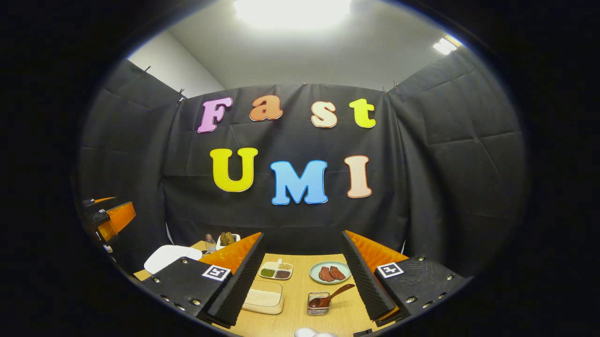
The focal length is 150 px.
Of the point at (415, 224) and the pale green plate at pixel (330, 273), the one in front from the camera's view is the pale green plate at pixel (330, 273).
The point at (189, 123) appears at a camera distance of 86.7 cm.
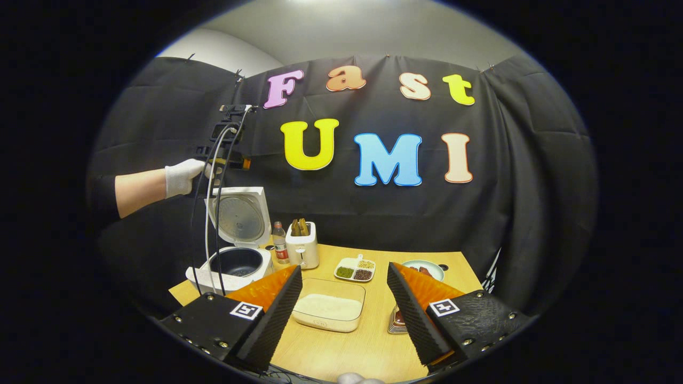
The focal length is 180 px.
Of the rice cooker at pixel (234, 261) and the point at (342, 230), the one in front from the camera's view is the rice cooker at pixel (234, 261).
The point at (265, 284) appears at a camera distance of 10.6 cm.
